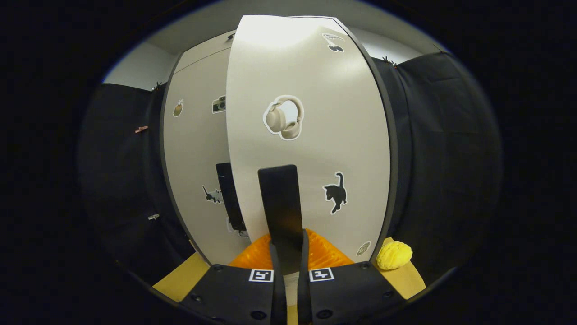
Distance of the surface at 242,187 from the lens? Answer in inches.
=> Roughly 4.3 in
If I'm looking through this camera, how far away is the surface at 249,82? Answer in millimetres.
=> Roughly 103 mm
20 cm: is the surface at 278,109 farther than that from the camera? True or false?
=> False
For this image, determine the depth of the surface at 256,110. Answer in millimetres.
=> Roughly 109 mm
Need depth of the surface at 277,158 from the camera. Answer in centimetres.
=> Roughly 11.9 cm
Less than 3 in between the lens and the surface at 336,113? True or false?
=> False
